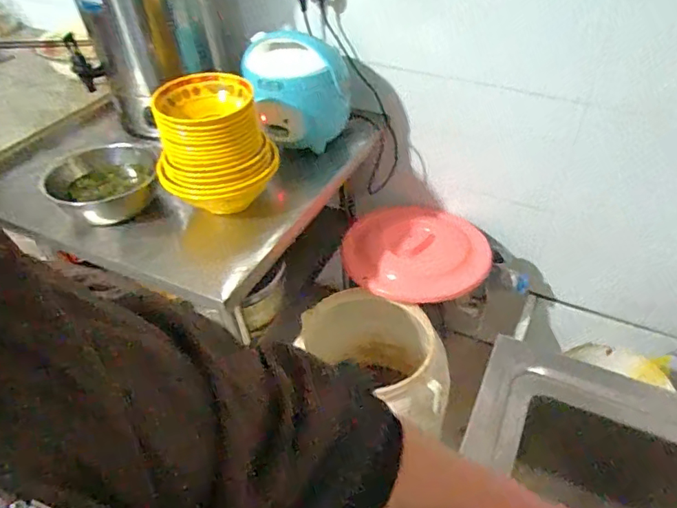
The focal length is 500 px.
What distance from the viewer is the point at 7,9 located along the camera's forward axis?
6.210 ft

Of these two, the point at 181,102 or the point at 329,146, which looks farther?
the point at 329,146

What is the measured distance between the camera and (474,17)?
3.535 feet

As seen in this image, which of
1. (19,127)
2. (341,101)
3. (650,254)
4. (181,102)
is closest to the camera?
(181,102)

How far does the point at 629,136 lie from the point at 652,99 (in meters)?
0.110

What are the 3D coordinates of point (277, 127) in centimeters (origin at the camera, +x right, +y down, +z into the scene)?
(-13.2, -27.9, 111.4)

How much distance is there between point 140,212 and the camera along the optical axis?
1071 millimetres

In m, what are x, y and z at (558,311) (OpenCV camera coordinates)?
(0.625, 0.163, 1.363)

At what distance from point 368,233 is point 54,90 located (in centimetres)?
98.9

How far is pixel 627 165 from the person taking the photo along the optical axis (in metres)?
1.198

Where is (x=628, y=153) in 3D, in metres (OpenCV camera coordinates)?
(0.723, -0.250, 1.178)

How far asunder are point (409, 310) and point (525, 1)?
0.710m

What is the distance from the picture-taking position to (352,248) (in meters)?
1.256

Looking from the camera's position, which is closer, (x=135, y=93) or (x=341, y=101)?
(x=341, y=101)

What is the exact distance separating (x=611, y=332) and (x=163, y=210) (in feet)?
3.825

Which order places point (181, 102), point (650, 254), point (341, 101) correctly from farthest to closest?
1. point (650, 254)
2. point (341, 101)
3. point (181, 102)

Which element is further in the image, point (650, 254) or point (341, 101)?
point (650, 254)

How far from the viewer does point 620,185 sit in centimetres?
123.3

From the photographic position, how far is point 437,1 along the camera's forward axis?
1082mm

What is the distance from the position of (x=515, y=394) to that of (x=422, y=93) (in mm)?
825

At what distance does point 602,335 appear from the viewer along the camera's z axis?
1.302 m

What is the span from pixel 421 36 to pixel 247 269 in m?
0.717

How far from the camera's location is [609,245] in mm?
1316
